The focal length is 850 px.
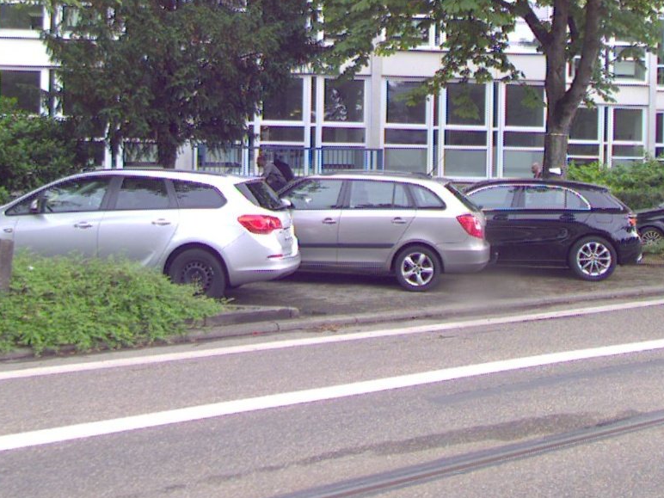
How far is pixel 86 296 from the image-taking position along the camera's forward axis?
25.5 feet

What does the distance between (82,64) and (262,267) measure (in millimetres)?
6755

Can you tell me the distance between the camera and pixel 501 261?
46.0ft

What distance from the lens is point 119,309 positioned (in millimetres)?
7865

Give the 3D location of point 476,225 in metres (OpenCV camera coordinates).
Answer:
(1.88, -0.30, 11.37)

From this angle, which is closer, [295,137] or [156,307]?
[156,307]

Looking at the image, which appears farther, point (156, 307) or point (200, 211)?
point (200, 211)

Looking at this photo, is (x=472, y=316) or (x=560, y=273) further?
(x=560, y=273)

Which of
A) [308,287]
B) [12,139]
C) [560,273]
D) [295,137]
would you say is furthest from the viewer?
[295,137]

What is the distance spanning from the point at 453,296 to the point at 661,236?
7002 millimetres

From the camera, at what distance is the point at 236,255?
9.35 metres

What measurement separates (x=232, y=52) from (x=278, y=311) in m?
7.76

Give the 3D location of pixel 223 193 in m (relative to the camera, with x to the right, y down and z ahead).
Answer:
(-1.24, -0.60, 9.44)

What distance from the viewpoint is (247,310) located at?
8644 mm

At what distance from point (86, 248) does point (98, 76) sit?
5.69 meters

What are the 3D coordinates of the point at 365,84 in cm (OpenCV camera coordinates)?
(97, -464, 2472)

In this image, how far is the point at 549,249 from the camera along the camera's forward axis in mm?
13038

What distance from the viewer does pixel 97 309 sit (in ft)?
25.3

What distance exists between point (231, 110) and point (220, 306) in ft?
25.2

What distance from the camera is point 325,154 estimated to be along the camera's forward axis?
985 inches

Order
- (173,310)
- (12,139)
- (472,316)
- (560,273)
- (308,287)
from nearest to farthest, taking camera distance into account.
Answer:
(173,310) → (472,316) → (308,287) → (560,273) → (12,139)

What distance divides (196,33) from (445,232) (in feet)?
24.0

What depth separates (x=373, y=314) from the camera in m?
9.22
